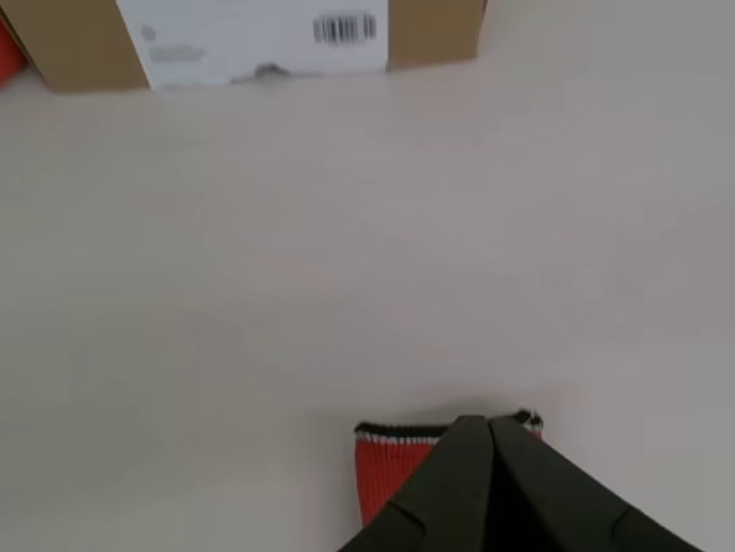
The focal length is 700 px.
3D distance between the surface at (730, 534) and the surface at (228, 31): 32 centimetres
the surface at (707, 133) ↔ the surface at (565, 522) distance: 34 centimetres
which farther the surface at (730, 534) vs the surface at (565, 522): the surface at (730, 534)
